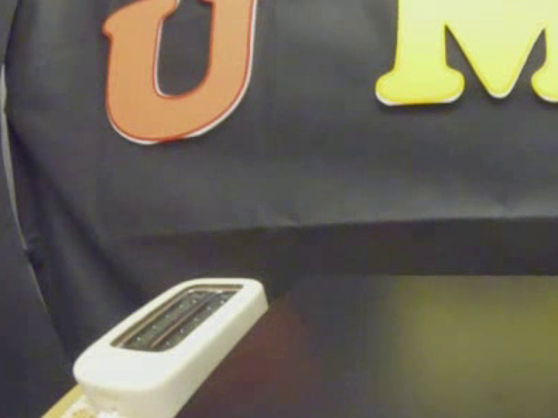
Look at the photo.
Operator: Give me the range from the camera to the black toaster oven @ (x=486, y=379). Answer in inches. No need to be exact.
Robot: 7 in
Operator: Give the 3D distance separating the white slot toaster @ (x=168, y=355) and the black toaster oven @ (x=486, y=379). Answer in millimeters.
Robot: 230 mm
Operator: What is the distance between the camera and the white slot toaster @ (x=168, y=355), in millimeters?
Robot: 321 mm
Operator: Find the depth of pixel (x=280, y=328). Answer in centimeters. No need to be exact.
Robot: 29 cm
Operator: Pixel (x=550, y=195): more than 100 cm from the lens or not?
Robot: no
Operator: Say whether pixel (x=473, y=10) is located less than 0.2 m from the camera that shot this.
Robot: no
